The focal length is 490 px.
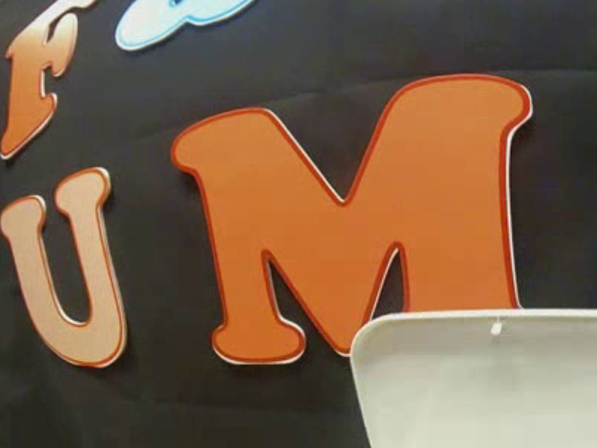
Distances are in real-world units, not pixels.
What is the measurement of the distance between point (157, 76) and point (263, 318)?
33.6cm

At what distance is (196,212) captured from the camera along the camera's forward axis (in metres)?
0.50

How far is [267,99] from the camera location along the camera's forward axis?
1.504ft

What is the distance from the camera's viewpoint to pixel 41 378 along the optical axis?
716mm

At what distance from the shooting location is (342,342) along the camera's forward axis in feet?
1.49

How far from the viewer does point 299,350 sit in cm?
47.3

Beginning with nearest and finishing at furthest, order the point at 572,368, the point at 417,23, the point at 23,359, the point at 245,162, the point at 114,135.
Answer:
the point at 572,368, the point at 417,23, the point at 245,162, the point at 114,135, the point at 23,359

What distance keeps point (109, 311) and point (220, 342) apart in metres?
0.18

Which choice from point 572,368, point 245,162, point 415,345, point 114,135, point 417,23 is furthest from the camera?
point 114,135

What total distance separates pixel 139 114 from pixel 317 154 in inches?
9.26

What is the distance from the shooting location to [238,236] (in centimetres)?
48.0

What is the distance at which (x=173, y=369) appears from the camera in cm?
55.9

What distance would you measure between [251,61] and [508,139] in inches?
10.31

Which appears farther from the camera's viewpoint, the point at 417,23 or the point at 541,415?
the point at 417,23

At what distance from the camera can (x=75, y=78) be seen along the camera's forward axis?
0.58 metres

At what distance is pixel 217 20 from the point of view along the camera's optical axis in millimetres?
483

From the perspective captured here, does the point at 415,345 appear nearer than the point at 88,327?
Yes

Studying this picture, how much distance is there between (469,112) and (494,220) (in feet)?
0.35

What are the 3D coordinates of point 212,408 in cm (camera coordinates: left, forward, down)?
(11.4, 54.7, 24.5)

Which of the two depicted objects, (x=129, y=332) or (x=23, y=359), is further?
(x=23, y=359)

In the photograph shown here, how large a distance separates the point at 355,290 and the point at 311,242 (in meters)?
0.07

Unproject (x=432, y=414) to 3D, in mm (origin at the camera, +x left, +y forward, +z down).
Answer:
(-80, 263, 131)

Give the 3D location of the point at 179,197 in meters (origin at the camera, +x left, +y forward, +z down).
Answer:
(0.127, 0.507, -0.037)
